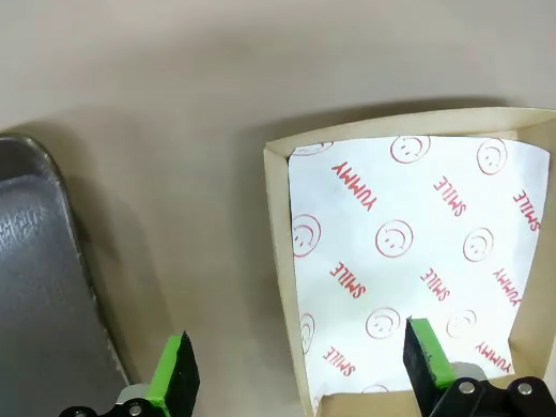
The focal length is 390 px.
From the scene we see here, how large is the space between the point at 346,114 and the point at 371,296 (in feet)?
0.277

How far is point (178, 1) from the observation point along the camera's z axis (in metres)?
0.144

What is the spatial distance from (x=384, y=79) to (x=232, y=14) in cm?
6.9

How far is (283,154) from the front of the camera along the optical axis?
156 millimetres

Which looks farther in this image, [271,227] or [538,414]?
[271,227]

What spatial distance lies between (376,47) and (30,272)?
196 millimetres

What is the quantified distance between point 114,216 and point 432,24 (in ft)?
0.544

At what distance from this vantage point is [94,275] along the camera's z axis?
0.171 metres

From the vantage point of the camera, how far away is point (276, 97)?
15.5 centimetres

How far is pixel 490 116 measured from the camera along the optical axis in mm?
144

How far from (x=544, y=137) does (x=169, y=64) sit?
0.173 meters

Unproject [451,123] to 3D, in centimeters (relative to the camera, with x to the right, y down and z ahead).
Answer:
(7.4, -3.6, 15.1)

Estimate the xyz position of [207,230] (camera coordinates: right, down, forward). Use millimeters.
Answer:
(-31, 9, 167)

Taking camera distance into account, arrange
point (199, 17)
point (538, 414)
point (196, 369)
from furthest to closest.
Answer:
point (199, 17), point (196, 369), point (538, 414)

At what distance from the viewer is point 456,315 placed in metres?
0.180

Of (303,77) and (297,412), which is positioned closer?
(303,77)

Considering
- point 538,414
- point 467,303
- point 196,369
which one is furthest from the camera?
point 467,303

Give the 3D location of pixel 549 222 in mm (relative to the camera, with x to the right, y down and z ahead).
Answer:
(134, 7, 158)

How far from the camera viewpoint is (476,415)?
8.5 cm

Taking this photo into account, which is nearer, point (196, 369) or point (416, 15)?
point (196, 369)

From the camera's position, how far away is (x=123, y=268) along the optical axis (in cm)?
17.0

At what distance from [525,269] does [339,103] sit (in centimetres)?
13.2

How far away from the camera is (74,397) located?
18.5cm
